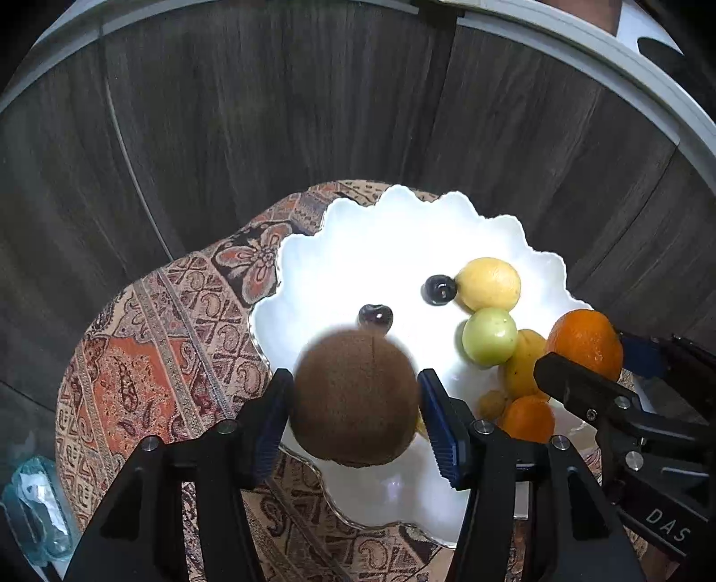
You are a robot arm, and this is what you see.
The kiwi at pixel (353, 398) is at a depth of 8.5 cm.
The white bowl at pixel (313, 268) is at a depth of 20.7 cm.
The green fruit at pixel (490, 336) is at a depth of 19.1 cm.
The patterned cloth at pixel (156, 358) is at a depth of 19.4 cm.
